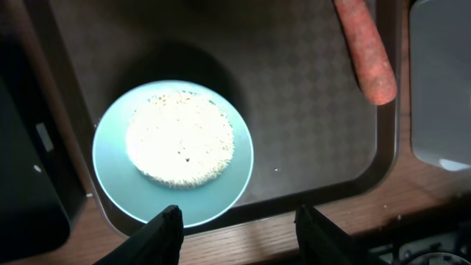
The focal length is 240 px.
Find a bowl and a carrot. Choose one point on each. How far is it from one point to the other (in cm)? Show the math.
Bowl: at (137, 195), depth: about 20.7 cm
Carrot: at (373, 69), depth: about 20.8 cm
Gap in the image plane: about 23.3 cm
Depth gap = 20.8 - 20.7 = 0.1 cm
Total distance = sqrt(gap in the image plane^2 + depth gap^2) = sqrt(23.3^2 + 0.1^2) = 23.3 cm
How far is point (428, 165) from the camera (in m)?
0.272
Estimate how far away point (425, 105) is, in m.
0.233
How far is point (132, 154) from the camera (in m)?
0.215
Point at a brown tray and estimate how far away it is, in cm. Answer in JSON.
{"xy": [260, 50], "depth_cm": 21.4}
